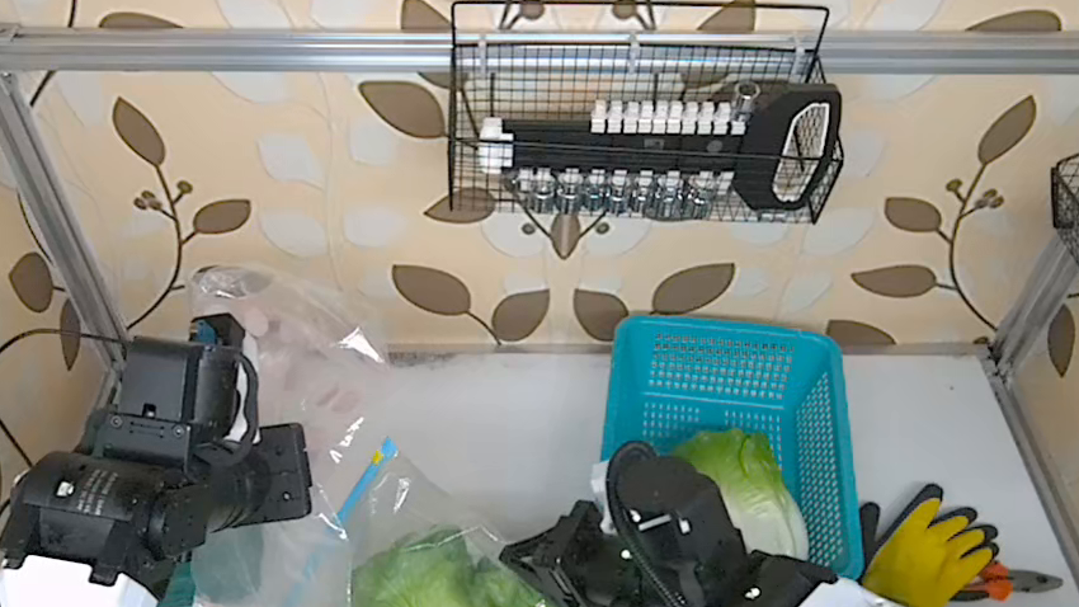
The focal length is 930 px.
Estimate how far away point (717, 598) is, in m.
0.657
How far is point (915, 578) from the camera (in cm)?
96.8
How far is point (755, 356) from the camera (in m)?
1.130
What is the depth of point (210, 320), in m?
0.647
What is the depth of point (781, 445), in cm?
112.7
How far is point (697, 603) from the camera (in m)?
0.643
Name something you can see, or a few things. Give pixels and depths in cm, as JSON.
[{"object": "socket set black holder", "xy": [780, 146], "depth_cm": 85.3}]
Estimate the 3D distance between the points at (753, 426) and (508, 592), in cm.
47.7
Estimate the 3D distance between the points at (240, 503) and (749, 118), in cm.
55.9
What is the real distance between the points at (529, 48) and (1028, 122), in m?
0.549
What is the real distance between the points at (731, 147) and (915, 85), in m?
0.274
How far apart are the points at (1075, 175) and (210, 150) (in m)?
0.882
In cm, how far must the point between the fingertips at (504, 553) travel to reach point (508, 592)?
3.7
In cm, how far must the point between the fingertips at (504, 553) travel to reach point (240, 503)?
28.6
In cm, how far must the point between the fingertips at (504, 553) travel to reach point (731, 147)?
42.3
